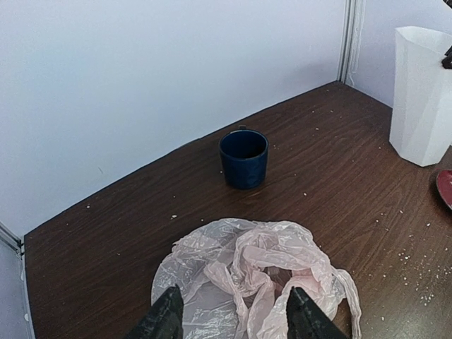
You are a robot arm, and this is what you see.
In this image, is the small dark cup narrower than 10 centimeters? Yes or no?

yes

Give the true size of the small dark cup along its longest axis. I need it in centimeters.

Lengthwise, the small dark cup comes in at around 12.1 centimeters.

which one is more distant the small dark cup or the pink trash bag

Between the small dark cup and the pink trash bag, the object deeper in the scene is the small dark cup.

